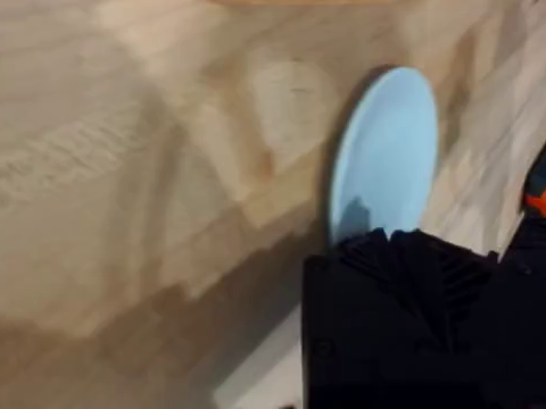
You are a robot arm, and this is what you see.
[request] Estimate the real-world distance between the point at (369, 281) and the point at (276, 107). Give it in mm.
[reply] 71
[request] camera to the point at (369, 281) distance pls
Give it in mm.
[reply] 147
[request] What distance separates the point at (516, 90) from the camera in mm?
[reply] 421
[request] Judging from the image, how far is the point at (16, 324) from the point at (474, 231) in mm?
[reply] 425
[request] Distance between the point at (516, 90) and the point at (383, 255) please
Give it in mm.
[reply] 359
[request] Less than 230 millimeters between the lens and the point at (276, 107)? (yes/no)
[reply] Yes
